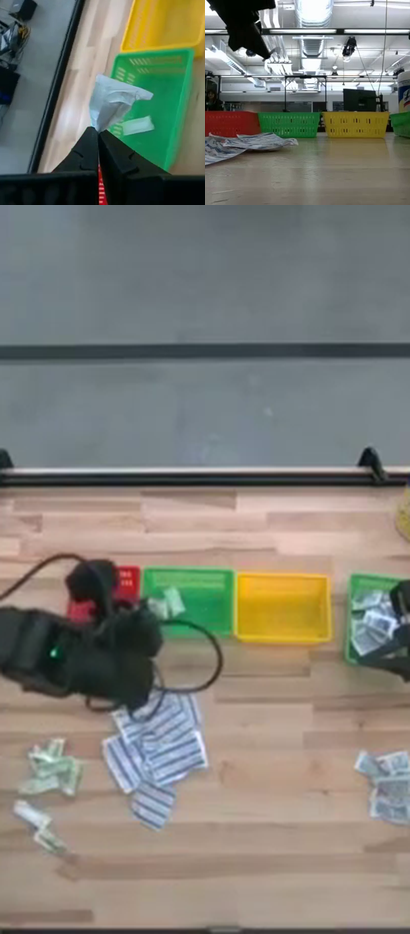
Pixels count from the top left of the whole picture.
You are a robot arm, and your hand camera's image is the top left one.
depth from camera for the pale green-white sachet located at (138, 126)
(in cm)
28.7 cm
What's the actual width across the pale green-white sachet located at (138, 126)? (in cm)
2.2 cm
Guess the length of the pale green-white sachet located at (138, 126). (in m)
0.048 m
